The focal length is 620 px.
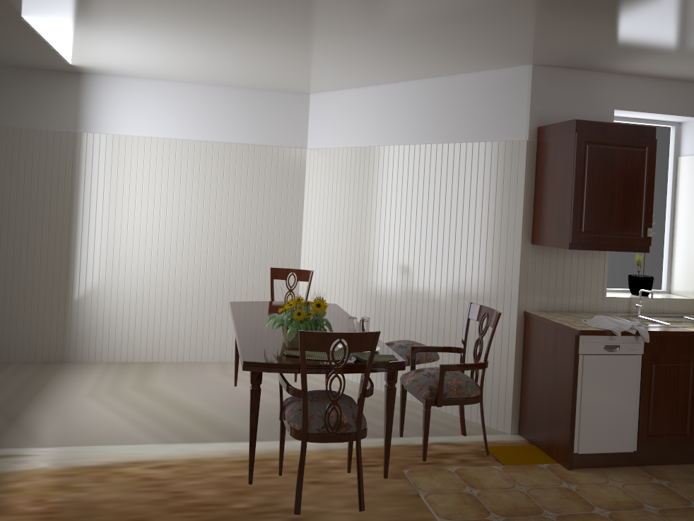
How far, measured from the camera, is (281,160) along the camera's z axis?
5.59 m

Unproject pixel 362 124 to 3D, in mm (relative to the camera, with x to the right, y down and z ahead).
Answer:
(133, -1132, 5141)

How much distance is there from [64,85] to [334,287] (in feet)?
9.35

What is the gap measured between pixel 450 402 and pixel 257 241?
9.46 feet

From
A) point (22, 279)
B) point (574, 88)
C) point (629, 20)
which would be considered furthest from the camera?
point (22, 279)

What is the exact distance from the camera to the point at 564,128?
379 cm

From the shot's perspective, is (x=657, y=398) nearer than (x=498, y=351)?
Yes

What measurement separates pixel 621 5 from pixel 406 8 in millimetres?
1004

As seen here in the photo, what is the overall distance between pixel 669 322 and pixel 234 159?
3620 mm

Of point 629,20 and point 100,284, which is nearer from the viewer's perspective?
point 629,20

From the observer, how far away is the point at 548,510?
3.21 meters

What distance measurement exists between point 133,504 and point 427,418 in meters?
1.46

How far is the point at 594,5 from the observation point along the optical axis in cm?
283

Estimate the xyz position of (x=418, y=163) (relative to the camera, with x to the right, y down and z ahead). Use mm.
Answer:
(542, -739, 4728)

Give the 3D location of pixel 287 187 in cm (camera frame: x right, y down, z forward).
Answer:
(-54, -66, 563)

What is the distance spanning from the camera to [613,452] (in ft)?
12.3

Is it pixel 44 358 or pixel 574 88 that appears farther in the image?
pixel 44 358

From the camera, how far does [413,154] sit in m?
4.76

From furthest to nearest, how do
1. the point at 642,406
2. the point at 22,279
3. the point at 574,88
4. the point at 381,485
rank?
the point at 22,279 → the point at 574,88 → the point at 642,406 → the point at 381,485

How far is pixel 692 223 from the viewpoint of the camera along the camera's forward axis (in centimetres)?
449

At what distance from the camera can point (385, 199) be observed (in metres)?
4.97

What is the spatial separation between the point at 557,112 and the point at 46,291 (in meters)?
4.29

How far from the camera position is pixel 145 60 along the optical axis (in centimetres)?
454
